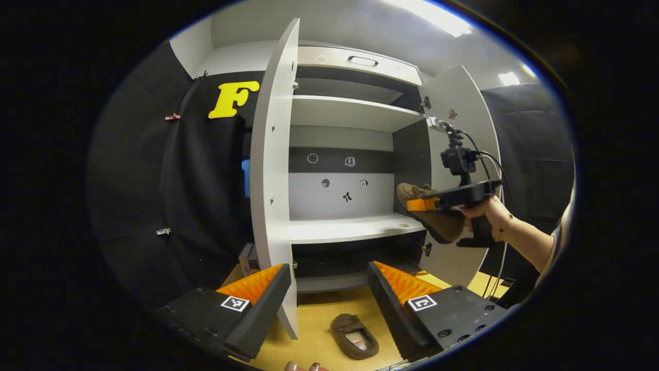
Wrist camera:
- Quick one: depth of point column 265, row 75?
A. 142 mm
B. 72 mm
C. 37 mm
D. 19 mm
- A. 142 mm
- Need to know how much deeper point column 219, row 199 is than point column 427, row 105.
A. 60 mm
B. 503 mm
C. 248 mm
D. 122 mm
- C. 248 mm
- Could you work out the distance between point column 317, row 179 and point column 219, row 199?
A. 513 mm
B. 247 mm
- A. 513 mm
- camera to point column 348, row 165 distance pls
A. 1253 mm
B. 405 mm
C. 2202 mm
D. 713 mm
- D. 713 mm
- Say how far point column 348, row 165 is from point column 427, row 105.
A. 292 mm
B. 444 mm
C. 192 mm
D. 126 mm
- B. 444 mm
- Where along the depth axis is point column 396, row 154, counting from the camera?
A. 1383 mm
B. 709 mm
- B. 709 mm
